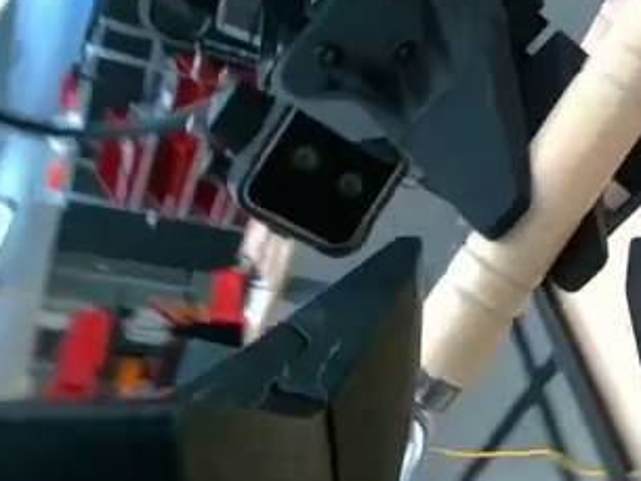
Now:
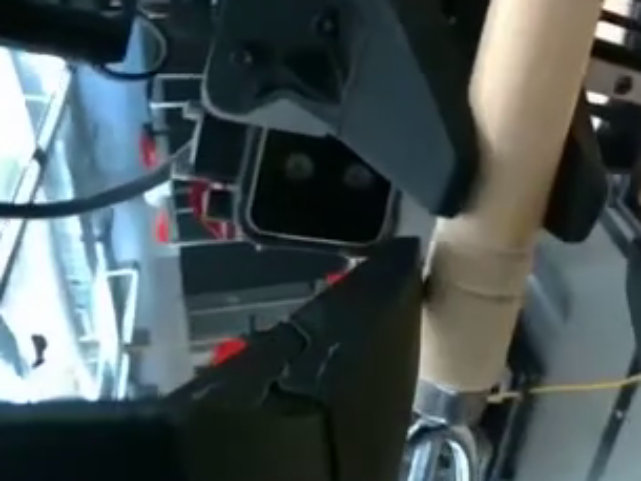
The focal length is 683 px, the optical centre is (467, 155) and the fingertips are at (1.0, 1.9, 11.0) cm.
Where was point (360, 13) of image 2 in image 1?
[449, 56]
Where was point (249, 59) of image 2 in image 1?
[329, 58]
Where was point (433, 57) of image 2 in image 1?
[511, 113]
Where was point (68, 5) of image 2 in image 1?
out of view
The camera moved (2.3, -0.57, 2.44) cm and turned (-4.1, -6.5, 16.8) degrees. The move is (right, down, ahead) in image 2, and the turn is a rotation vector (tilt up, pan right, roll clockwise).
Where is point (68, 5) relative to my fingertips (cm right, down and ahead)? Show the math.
In image 1: out of view, so can't triangulate
Estimated depth ≈ 15.8 cm
Right of the camera ≈ -9.4 cm
Down from the camera ≈ -3.5 cm
Offset = (right, down, depth) - fingertips = (-9.4, -3.5, 15.8) - (1.0, 1.9, 11.0) = (-10.4, -5.4, 4.8) cm
Is that point where the fingertips would close? no
